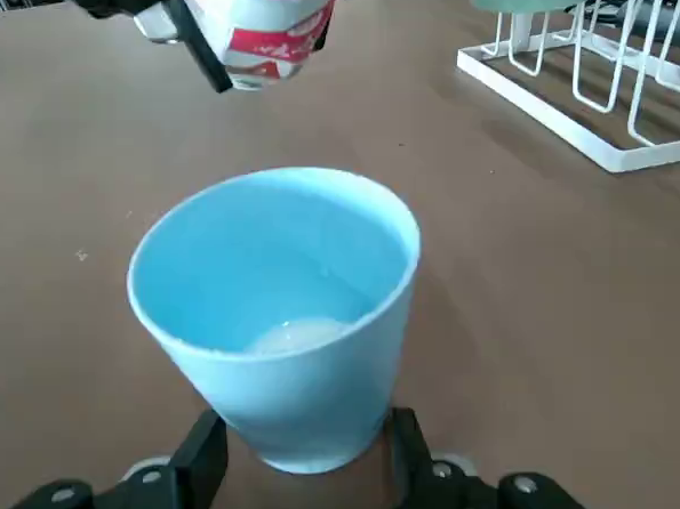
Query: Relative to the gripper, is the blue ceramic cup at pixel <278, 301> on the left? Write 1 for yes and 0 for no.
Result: 1
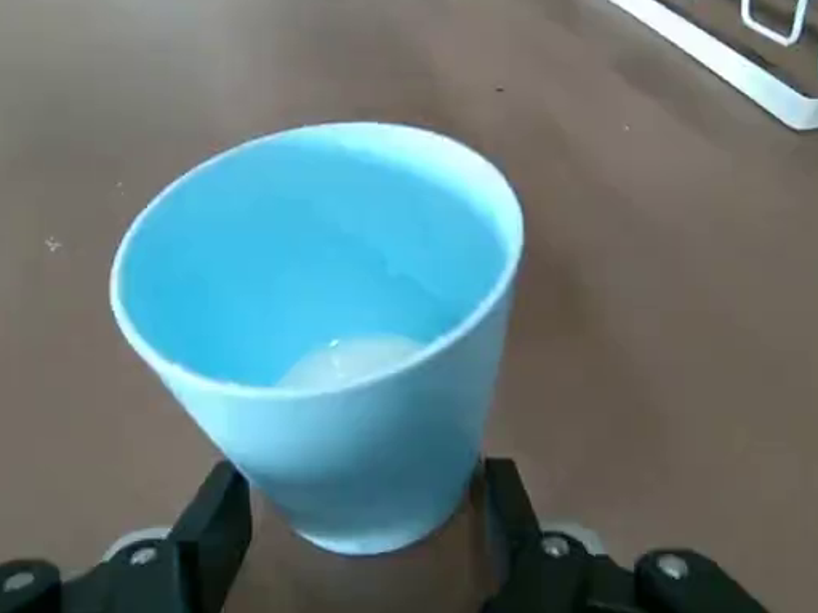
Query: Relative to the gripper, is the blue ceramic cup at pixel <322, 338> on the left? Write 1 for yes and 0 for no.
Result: 1
